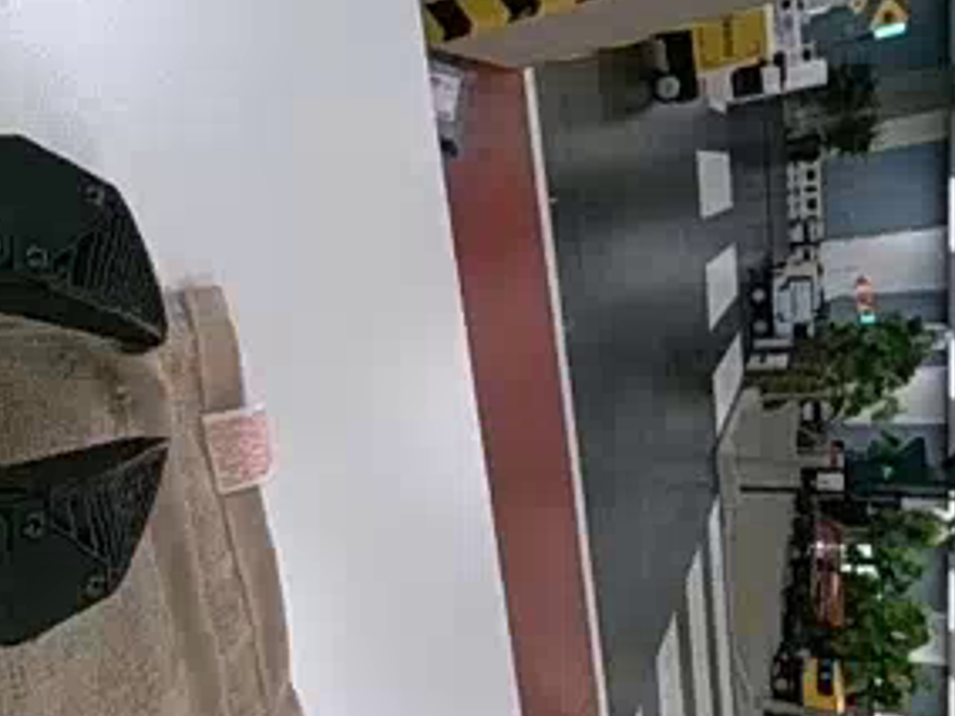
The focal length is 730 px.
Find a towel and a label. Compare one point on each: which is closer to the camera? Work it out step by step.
Towel: pixel (5, 710), depth: about 18.3 cm
Label: pixel (240, 448), depth: about 24.4 cm
Depths: 18.3 < 24.4
Closer: towel
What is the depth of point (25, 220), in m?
0.139
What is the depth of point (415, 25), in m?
0.365
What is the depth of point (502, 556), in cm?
241.3
